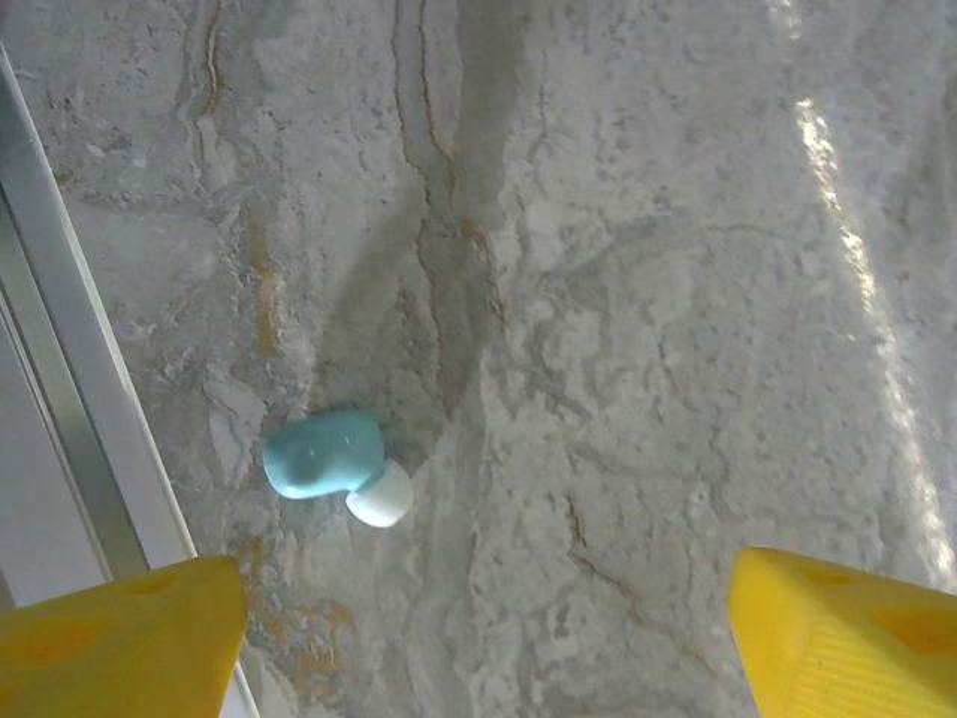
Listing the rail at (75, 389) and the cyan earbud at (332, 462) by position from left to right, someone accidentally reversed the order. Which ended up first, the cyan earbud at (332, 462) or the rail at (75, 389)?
the cyan earbud

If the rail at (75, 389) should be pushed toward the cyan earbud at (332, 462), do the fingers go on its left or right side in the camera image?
left

